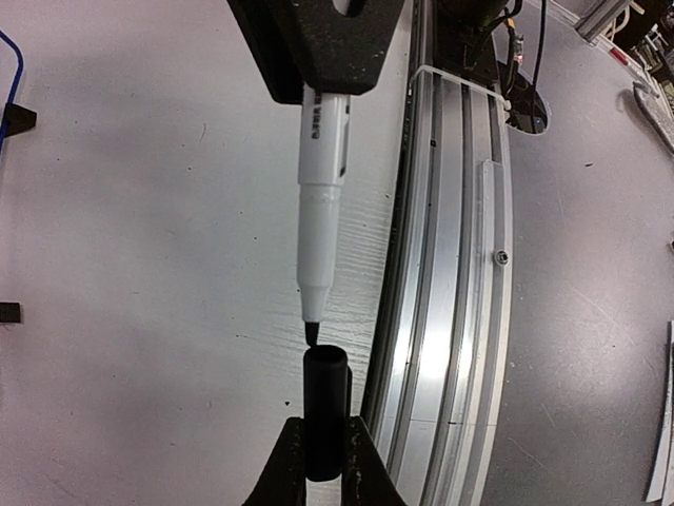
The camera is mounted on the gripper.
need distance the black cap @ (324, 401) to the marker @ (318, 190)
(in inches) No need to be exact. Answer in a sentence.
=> Between the black cap @ (324, 401) and the marker @ (318, 190), the distance is 2 inches.
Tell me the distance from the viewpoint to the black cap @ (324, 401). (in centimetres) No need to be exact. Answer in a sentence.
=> The black cap @ (324, 401) has a depth from the camera of 8 centimetres.
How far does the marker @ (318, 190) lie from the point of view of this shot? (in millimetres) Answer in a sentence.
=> From the viewpoint of this photo, the marker @ (318, 190) is 70 millimetres away.
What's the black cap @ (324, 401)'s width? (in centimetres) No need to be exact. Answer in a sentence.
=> Width-wise, the black cap @ (324, 401) comes in at 1 centimetre.
